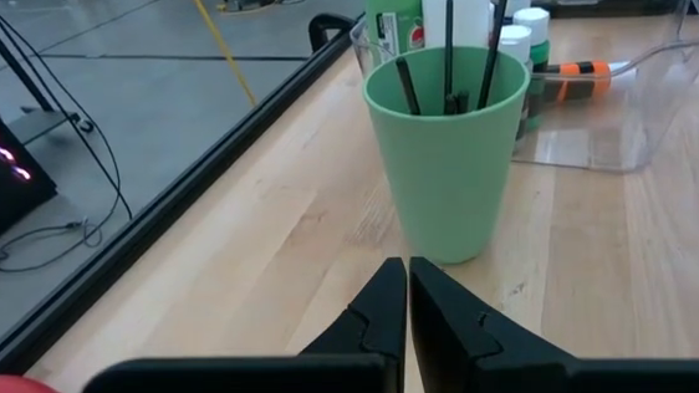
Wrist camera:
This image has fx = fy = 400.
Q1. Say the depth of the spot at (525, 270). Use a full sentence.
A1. The camera is separated from the spot at (525, 270) by 0.255 m.

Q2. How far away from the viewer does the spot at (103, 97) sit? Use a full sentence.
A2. Seen from the camera, the spot at (103, 97) lies at a depth of 3.022 m.

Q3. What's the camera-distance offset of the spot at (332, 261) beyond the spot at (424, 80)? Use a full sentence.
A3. Along the viewing axis, the spot at (332, 261) lies beyond the spot at (424, 80) by 0.046 m.

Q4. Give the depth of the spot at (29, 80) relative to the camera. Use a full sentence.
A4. The camera sees the spot at (29, 80) at a depth of 2.582 m.

